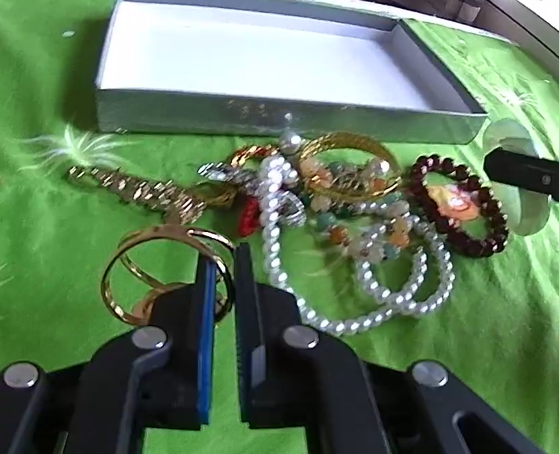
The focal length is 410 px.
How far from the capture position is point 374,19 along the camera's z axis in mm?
387

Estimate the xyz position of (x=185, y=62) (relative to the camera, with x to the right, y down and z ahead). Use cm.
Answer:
(-7.0, -12.5, 29.3)

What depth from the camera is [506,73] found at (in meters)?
0.46

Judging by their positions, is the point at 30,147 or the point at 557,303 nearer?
the point at 30,147

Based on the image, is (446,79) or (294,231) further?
(446,79)

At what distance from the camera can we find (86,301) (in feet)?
0.55

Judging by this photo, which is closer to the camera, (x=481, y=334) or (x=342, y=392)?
(x=342, y=392)

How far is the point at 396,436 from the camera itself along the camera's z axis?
7.5 cm

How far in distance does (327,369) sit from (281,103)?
0.19 m

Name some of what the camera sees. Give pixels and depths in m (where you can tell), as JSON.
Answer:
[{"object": "gold chain", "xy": [145, 190]}, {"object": "pearl necklace", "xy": [362, 326]}, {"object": "dark red bead bracelet", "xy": [463, 204]}, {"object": "empty silver-walled tray", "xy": [294, 117], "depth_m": 0.253}, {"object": "pale green jade bangle", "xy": [512, 144]}]

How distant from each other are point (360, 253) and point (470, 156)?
0.17 m

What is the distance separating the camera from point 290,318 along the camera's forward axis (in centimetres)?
9.5

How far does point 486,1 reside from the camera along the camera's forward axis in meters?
0.65

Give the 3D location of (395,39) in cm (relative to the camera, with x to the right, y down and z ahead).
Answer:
(12.9, -19.2, 39.6)

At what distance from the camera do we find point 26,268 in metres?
0.17

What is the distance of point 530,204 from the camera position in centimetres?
21.7

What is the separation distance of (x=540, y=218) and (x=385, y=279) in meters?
0.11

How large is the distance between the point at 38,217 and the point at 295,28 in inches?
11.93
